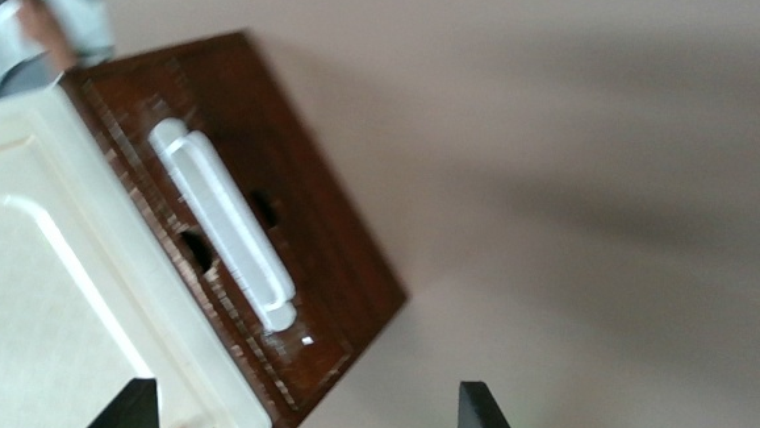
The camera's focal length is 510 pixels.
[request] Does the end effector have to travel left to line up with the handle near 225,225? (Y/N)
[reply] Y
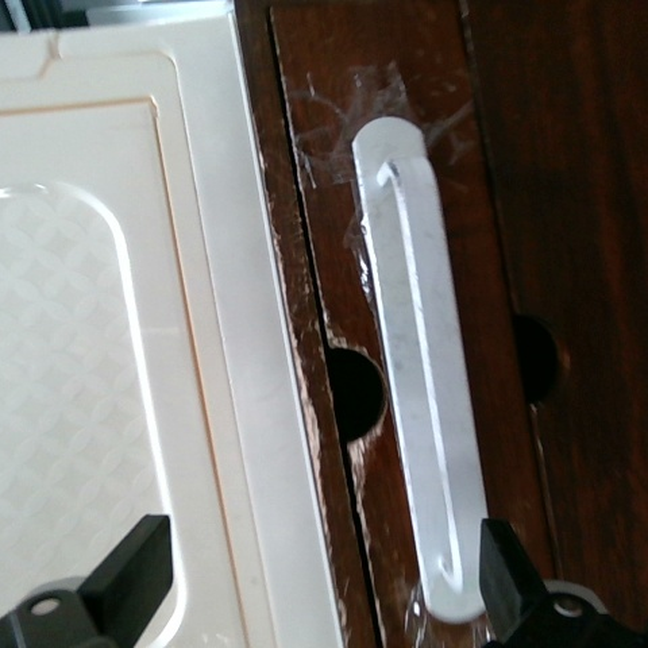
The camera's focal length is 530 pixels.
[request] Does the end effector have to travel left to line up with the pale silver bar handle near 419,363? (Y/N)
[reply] N
